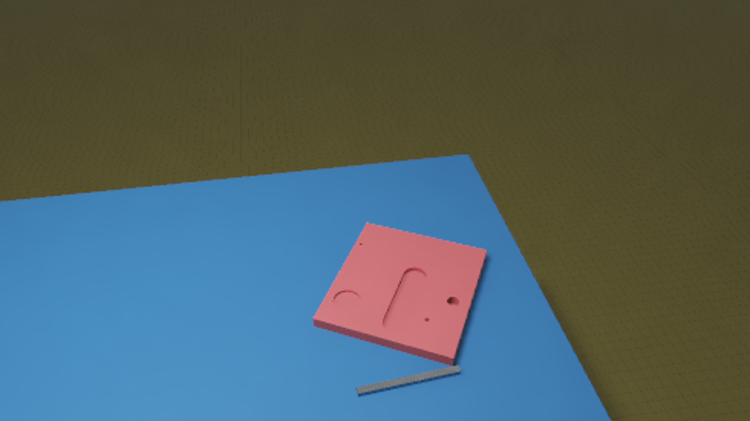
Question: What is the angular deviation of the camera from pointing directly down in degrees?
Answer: 51

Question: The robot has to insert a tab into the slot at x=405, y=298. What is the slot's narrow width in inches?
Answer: 1.2

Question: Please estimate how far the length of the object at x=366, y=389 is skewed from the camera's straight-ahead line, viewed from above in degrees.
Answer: 75

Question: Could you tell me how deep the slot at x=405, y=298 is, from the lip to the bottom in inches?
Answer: 0.3

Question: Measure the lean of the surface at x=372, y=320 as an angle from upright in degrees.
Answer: 90

